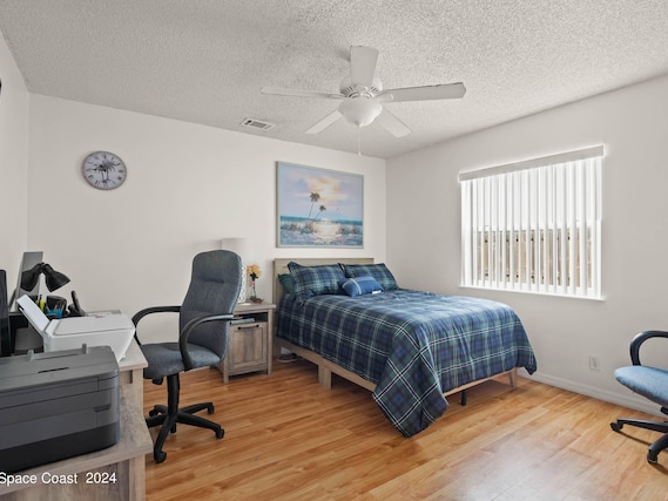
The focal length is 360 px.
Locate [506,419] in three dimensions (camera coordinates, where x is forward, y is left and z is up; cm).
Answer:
(262, -124, -122)

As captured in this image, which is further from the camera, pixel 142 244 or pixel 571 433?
pixel 142 244

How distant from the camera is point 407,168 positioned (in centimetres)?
469

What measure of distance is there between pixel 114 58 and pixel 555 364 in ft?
14.0

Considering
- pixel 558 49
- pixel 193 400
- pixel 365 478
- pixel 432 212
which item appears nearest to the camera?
pixel 365 478

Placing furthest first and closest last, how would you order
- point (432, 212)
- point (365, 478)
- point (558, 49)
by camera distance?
point (432, 212)
point (558, 49)
point (365, 478)

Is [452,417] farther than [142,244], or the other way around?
[142,244]

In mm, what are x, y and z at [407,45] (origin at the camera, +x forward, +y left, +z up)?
(2225, -453, 1264)

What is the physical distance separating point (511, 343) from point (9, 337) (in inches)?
127

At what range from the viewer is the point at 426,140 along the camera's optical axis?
165 inches

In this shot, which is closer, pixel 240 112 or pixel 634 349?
pixel 634 349

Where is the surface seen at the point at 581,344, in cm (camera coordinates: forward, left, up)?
(312, -211, -80)

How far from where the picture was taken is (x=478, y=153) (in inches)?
152

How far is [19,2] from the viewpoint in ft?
5.96

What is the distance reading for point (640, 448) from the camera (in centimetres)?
223

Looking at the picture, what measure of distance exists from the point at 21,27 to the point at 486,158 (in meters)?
3.83

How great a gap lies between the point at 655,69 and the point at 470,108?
1.23 m

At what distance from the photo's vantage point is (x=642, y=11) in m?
1.93

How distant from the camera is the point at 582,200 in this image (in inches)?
122

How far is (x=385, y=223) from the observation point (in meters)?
5.06

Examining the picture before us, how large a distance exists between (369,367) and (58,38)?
9.62ft

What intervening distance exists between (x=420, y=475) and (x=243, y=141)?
3402 millimetres

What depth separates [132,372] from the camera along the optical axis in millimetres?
1485
